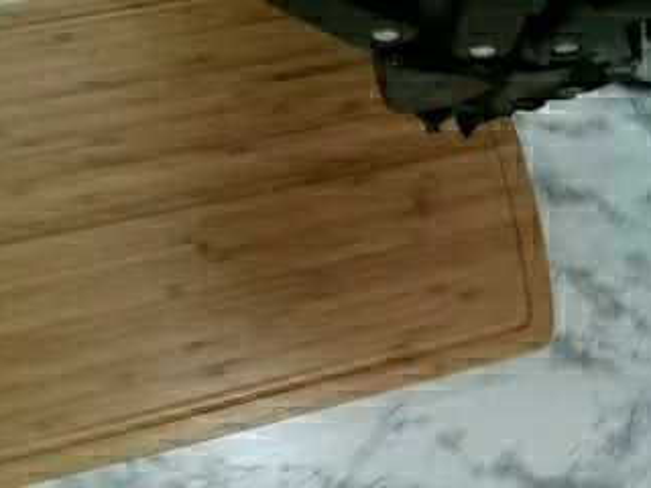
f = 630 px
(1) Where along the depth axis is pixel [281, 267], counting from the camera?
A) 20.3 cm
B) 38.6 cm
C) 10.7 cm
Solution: B
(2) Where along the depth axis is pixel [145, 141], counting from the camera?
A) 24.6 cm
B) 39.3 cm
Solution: B
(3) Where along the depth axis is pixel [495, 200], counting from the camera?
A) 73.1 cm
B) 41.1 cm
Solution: B
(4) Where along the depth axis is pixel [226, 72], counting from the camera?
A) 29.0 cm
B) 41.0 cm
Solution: B
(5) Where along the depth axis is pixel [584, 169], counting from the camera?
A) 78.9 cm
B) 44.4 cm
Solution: B
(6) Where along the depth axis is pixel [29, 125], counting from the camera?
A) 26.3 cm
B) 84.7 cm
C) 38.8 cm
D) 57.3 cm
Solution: C
